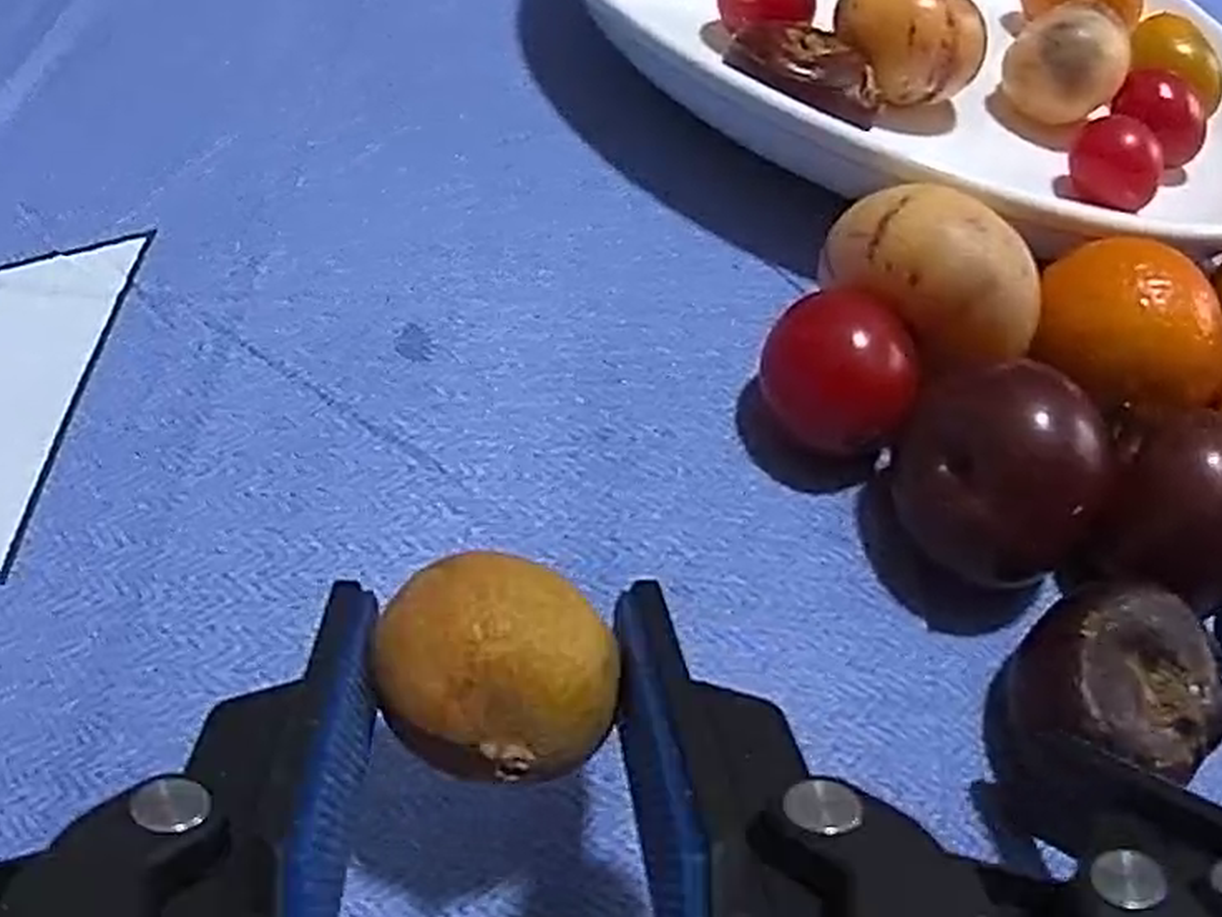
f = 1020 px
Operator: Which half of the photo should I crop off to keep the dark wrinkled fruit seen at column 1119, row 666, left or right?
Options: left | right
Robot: left
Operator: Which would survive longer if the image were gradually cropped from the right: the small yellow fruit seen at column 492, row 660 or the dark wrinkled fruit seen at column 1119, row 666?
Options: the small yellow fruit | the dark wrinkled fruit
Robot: the small yellow fruit
